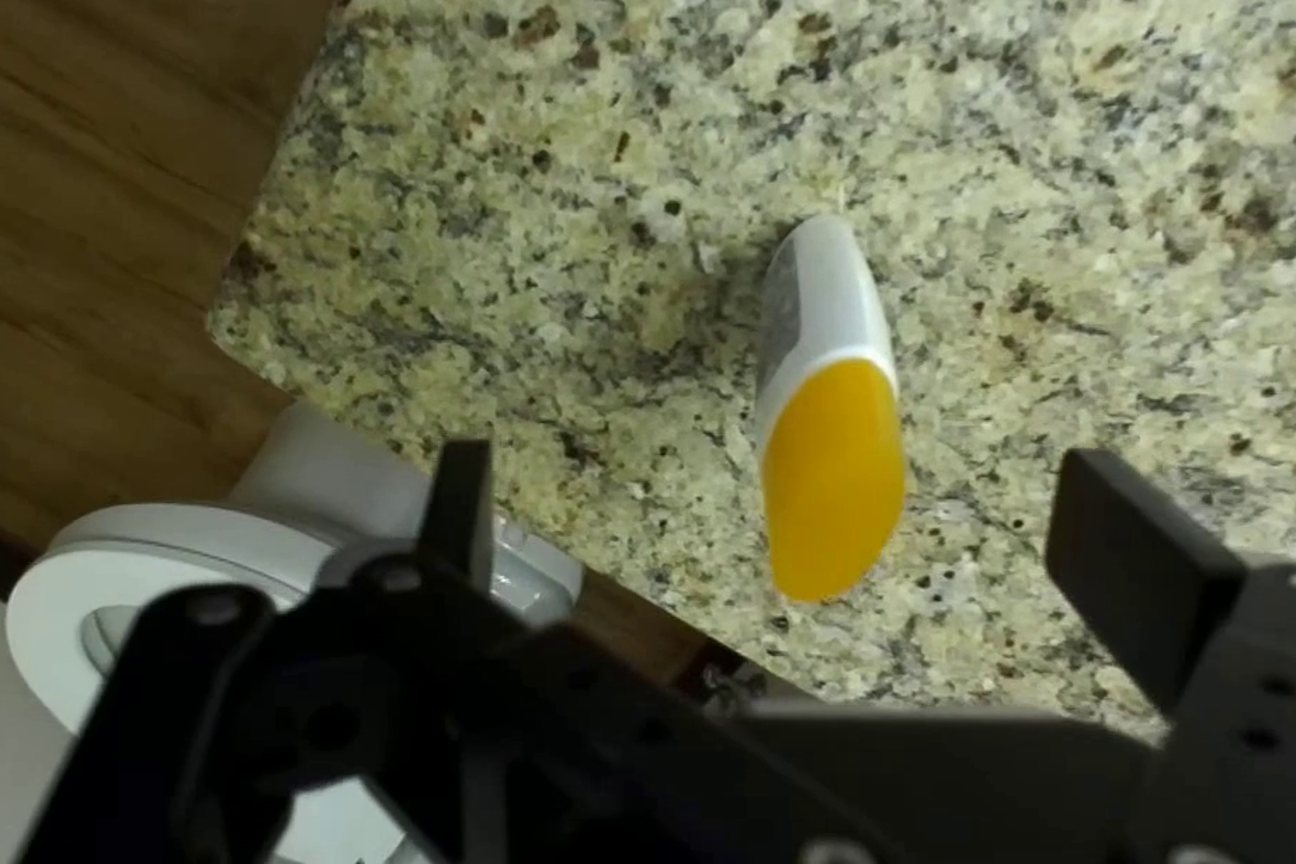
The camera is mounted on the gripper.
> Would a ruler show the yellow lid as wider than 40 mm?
no
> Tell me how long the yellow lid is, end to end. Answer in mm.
about 40 mm
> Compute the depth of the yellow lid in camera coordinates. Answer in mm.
about 172 mm
